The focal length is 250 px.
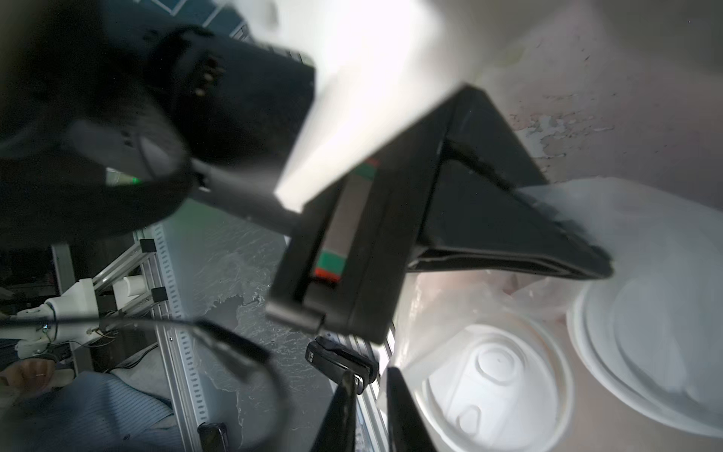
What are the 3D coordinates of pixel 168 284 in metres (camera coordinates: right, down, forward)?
(-0.440, 0.106, 0.568)

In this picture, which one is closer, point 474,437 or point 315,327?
point 315,327

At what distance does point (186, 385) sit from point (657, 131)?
840 millimetres

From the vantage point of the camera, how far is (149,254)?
586 mm

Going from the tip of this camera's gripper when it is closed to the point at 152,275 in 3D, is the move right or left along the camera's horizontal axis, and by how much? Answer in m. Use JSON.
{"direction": "left", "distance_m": 0.498}

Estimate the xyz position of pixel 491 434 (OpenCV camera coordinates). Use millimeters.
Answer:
(69, 102, 138)

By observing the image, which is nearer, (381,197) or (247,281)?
(381,197)

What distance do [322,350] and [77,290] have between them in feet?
2.42

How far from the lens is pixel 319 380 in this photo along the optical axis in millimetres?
407

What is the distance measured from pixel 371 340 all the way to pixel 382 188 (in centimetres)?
3.6

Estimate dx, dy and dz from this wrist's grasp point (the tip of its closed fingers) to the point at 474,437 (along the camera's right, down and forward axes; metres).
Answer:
(0.061, 0.055, 0.046)

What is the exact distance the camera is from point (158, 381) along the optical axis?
635mm

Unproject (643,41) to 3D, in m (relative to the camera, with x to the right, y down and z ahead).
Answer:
(0.267, -0.173, 0.243)

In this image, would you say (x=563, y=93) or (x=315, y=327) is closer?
(x=315, y=327)

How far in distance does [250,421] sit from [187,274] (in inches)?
11.94

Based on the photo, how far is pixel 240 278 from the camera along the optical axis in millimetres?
473

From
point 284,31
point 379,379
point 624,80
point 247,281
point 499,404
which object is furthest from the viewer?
point 247,281

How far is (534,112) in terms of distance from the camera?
0.918 ft

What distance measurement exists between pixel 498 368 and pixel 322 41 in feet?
0.51

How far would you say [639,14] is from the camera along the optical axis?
0.24 m

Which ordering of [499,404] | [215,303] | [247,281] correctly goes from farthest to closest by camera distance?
[215,303]
[247,281]
[499,404]

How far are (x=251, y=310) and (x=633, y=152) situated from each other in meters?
0.56

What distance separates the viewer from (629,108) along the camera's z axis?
248mm

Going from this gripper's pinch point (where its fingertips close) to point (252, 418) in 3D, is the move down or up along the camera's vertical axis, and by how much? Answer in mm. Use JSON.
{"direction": "down", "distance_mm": 268}

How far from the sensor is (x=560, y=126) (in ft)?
0.89

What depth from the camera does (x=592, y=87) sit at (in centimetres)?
25.9

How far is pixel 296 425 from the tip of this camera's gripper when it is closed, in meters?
0.43
